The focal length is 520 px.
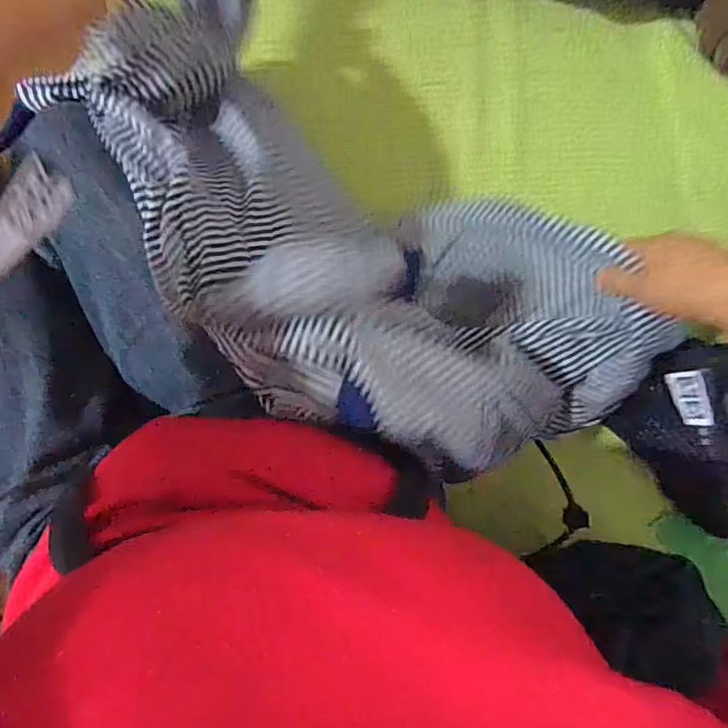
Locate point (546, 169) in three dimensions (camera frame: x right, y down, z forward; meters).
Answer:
(0.176, -0.194, 0.544)

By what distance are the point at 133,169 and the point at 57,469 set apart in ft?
0.776

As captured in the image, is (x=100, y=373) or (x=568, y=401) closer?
(x=100, y=373)

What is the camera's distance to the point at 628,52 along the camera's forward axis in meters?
0.553

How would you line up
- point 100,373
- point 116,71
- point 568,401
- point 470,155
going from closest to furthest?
point 116,71 → point 100,373 → point 568,401 → point 470,155

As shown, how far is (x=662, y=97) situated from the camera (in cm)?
56.2

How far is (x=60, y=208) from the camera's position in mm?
242

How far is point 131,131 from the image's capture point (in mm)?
362

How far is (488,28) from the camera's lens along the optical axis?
0.532 metres

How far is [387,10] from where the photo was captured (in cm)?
50.3

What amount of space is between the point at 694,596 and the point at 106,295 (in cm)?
52.3

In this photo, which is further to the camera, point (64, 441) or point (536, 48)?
point (536, 48)

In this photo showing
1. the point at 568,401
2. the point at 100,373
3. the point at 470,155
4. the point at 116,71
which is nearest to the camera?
the point at 116,71

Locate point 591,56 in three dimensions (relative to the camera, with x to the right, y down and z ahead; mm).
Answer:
(220, -306, 550)

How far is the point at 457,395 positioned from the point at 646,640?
269 mm

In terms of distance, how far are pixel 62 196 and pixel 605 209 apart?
0.500 meters

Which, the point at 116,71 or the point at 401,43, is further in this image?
the point at 401,43

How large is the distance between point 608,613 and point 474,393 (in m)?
0.243

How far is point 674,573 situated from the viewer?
0.452m

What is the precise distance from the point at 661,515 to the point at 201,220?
53.8 cm

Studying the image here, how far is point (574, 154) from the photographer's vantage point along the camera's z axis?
1.793ft

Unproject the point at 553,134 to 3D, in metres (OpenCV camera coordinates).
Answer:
(0.183, -0.228, 0.545)

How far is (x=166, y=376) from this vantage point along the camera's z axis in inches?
15.37
